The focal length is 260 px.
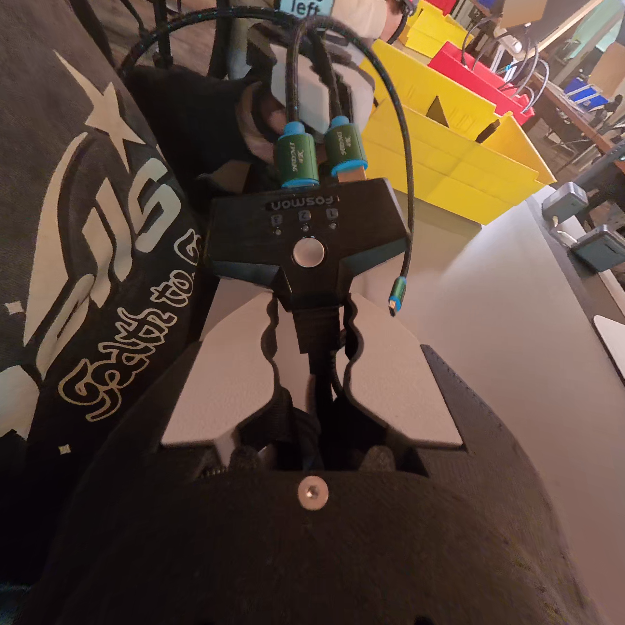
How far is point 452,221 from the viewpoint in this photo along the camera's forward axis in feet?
1.43

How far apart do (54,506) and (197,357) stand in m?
0.19

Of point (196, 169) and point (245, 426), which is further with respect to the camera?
point (196, 169)

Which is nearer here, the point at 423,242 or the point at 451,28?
the point at 423,242

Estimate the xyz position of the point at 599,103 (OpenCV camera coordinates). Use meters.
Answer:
(2.201, -1.606, 2.011)

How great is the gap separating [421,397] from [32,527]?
0.834 feet

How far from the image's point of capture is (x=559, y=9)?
0.76m

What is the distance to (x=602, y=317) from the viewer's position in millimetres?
447

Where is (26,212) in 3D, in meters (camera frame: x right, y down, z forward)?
(-0.132, -0.046, 0.121)

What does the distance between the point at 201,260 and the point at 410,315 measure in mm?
225

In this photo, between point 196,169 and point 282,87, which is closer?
point 282,87

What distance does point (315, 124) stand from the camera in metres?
0.15

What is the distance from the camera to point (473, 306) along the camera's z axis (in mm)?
344

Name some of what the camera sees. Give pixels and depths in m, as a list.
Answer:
- black HDMI switch [304, 230]: 0.125 m
- grey table [490, 355]: 0.310 m

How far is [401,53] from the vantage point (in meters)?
0.42

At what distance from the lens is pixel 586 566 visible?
224 mm

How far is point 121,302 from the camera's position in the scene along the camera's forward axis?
19.3 centimetres

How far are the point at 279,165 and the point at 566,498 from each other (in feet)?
1.25
